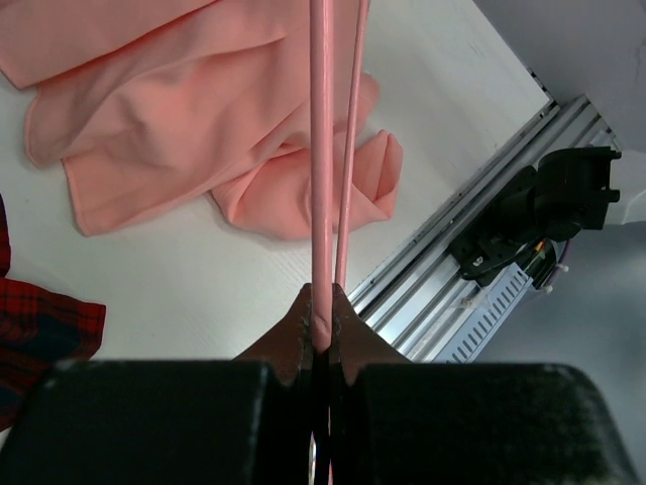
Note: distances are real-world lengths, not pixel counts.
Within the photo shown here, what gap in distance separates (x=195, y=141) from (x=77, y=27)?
15.7 cm

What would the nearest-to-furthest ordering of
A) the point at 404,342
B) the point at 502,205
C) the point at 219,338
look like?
the point at 219,338, the point at 404,342, the point at 502,205

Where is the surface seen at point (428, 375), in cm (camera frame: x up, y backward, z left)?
(-1.2, -3.4, -0.9)

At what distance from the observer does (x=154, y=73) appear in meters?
0.331

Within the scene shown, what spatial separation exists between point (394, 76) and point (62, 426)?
56.2 cm

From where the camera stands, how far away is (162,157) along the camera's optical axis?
14.02 inches

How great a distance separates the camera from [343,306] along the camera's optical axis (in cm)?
11.7

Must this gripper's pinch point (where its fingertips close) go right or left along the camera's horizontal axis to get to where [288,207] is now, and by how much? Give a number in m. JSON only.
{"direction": "left", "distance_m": 0.033}

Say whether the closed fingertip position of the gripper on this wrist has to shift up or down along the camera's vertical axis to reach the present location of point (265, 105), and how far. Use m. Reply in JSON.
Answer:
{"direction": "up", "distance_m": 0.134}

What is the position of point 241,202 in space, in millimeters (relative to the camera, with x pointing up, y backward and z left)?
(38, -393, 81)

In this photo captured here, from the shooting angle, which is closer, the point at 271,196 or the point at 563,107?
the point at 271,196

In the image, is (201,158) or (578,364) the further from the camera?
(578,364)

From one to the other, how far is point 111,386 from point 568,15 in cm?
77.5

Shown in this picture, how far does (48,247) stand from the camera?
35.0 centimetres

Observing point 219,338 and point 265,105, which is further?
point 219,338

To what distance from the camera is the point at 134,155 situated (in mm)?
362

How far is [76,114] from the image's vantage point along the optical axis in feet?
1.175

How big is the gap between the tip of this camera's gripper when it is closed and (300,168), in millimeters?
256

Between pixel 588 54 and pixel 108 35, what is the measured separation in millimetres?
668

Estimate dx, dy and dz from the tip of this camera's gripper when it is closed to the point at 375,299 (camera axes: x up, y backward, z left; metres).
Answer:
(-0.048, -0.296, -0.061)

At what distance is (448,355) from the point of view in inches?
17.93

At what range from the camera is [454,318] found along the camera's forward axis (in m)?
0.469

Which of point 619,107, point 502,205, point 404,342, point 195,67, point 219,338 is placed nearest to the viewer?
point 195,67

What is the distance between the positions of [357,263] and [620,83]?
0.524m

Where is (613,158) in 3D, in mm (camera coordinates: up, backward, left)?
(81, -381, -284)

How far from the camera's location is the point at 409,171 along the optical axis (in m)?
0.501

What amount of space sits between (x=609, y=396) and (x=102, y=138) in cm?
67.7
